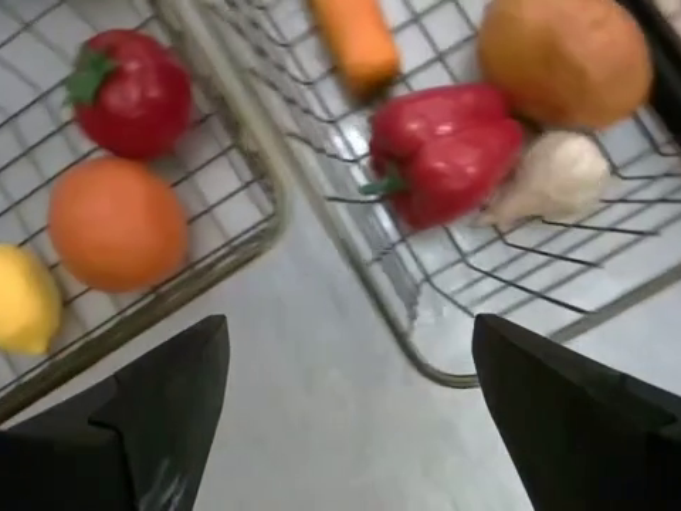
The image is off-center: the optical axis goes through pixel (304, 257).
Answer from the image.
the fingertips are the origin. camera axes are x right, y up, z backward. where is the orange carrot, in cm?
Answer:
1.4, 14.4, -14.7
Give the vector from the gripper fingertips to the red pepper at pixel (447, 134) in cm, in the camera frame with x right, y up, z backward.
Answer:
5.6, 7.9, -11.7
